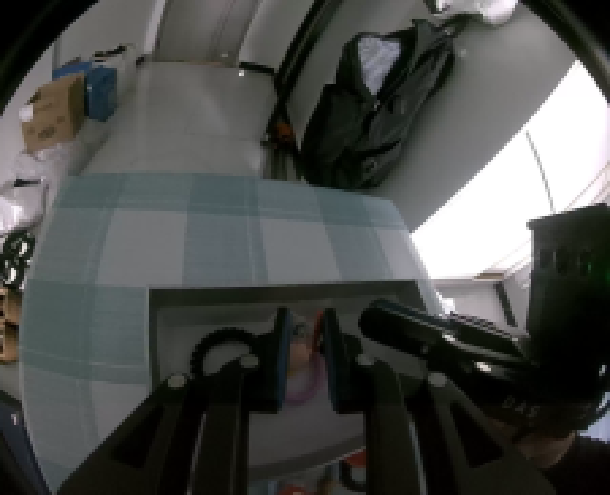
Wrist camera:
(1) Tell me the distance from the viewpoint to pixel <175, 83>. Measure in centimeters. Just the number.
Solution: 108.1
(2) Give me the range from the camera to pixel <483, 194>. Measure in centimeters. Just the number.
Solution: 34.7
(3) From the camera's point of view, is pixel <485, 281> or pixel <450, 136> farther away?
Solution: pixel <485, 281>
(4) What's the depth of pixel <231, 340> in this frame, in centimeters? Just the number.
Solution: 14.7
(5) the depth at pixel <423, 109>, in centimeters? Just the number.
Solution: 37.9
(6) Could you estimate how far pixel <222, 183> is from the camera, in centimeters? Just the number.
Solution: 22.7
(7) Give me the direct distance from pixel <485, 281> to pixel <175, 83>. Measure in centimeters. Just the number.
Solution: 238.8
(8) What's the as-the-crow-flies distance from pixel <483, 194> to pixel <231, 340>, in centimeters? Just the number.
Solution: 47.9
